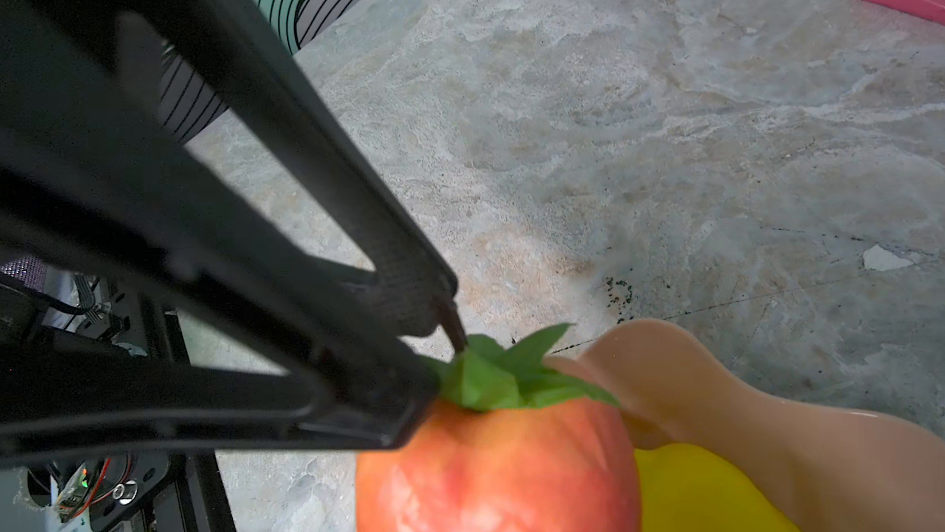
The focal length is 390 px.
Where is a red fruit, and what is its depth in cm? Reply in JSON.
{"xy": [500, 510], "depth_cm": 6.0}
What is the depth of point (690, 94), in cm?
28.3
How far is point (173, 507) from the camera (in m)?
0.27
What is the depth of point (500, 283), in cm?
26.9
